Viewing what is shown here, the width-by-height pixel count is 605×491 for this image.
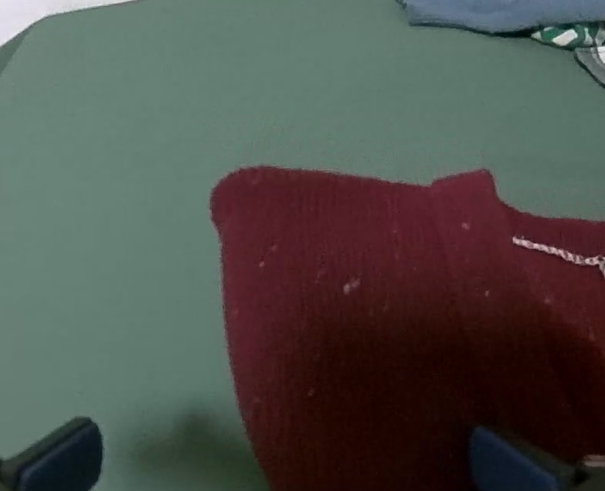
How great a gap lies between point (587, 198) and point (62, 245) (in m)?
0.288

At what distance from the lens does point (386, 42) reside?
1.369 ft

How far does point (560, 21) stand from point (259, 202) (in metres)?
0.358

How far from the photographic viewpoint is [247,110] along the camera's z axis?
355 mm

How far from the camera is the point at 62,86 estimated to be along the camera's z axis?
38.9 cm

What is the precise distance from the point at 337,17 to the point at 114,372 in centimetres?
34.4

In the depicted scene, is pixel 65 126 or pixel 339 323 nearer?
pixel 339 323

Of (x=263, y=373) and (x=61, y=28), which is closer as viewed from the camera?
(x=263, y=373)

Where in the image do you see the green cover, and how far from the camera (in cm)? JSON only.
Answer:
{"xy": [133, 175], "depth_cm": 31.5}

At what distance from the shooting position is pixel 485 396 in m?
0.159

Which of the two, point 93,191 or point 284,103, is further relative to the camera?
point 284,103

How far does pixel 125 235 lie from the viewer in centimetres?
28.2

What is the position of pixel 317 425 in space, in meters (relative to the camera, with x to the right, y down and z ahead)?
(0.004, 0.050, 0.154)

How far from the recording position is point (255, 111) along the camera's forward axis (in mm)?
355

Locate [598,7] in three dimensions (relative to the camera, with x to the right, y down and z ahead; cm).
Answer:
(23.6, -19.4, 38.9)

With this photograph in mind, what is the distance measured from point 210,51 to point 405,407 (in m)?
0.333

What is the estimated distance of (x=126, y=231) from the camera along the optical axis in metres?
0.284

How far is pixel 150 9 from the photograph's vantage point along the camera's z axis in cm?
47.4
